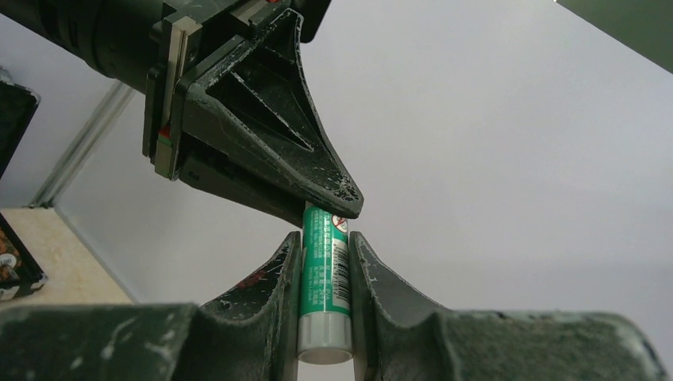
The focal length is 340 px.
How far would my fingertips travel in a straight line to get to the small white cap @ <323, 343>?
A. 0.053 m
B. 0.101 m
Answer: A
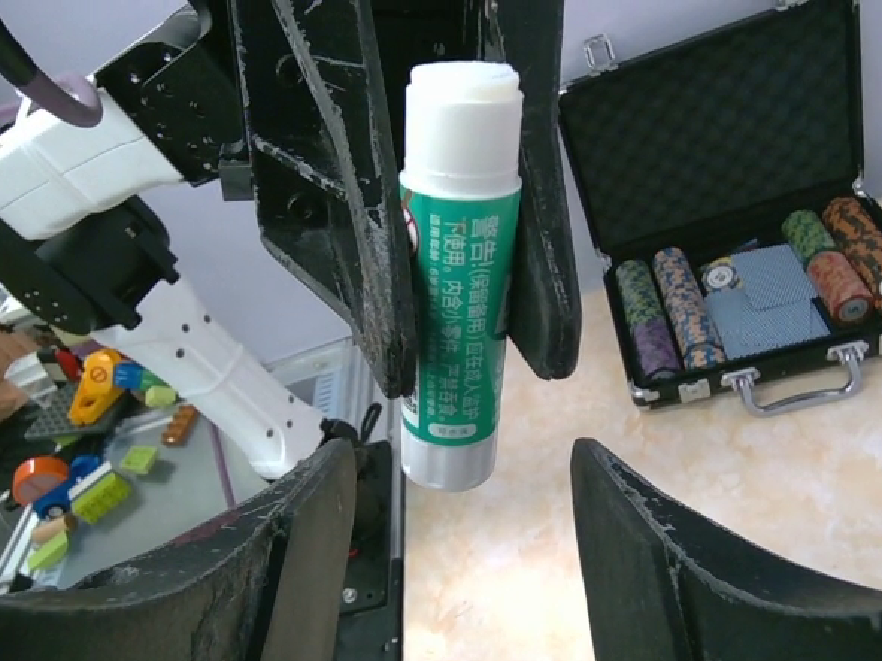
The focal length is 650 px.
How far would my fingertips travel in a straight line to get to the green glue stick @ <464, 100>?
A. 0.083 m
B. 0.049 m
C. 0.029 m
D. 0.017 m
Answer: A
